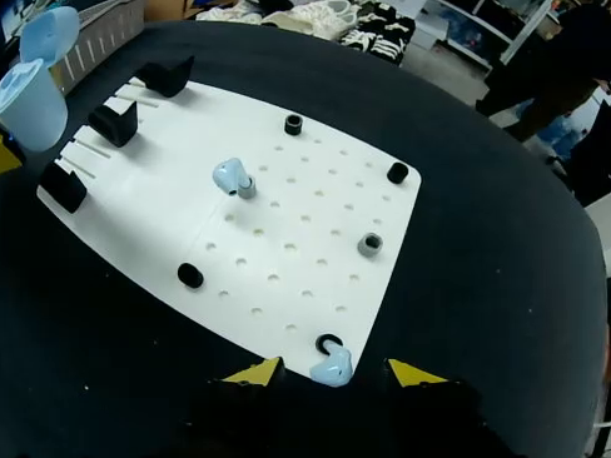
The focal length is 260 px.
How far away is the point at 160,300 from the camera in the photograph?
13.0 centimetres

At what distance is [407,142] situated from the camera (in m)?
0.208

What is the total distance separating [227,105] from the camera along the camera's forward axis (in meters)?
0.190

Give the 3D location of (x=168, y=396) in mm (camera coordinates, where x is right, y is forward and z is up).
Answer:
(-81, 113, -90)

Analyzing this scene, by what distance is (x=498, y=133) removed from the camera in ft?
0.827

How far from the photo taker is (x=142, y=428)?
0.331ft

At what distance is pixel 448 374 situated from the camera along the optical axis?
0.433 feet

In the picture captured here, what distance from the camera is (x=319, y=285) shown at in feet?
0.462

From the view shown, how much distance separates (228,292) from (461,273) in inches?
6.09

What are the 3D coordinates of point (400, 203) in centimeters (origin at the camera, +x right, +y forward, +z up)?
(6.3, 17.0, 1.8)

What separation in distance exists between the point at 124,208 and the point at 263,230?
9.8 cm

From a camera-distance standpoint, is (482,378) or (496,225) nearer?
(482,378)

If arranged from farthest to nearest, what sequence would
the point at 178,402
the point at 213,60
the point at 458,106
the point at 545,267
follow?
1. the point at 458,106
2. the point at 213,60
3. the point at 545,267
4. the point at 178,402

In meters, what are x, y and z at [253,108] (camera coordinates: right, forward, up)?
(-0.042, 0.191, 0.096)

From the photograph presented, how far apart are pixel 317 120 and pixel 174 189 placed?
12.1cm

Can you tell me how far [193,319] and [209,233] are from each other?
0.162 feet

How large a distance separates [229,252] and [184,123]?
11.5 centimetres

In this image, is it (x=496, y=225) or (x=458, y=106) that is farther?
(x=458, y=106)

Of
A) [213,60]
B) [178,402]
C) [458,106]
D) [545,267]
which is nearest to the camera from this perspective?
[178,402]

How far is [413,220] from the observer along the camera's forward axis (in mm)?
174

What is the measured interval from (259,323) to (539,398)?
24.5 cm

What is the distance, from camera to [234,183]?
12.8 cm

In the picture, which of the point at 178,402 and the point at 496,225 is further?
the point at 496,225
